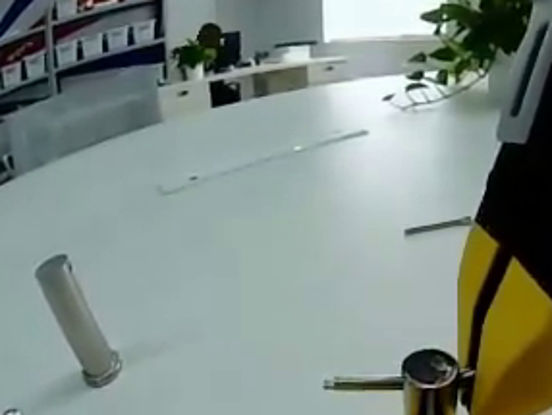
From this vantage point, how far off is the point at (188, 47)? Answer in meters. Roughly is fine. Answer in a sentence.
Its depth is about 3.2 m.
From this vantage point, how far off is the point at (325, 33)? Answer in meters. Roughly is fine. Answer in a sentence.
Its depth is about 4.1 m.
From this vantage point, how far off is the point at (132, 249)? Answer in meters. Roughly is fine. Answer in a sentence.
Its depth is about 0.3 m.
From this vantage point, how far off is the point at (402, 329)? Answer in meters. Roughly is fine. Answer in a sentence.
Its depth is about 0.2 m.
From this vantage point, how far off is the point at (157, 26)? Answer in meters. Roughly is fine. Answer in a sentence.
Its depth is about 4.7 m.
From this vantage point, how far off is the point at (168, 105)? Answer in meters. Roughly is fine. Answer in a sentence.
Its depth is about 2.8 m.
